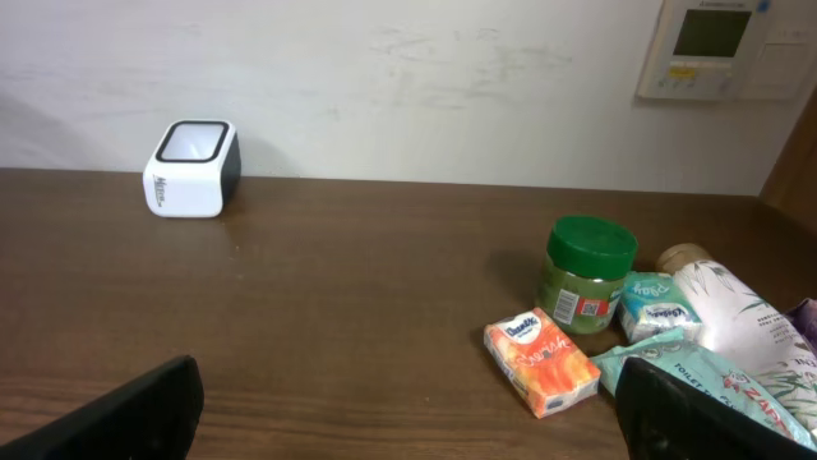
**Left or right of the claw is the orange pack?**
right

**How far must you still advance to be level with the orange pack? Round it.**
6in

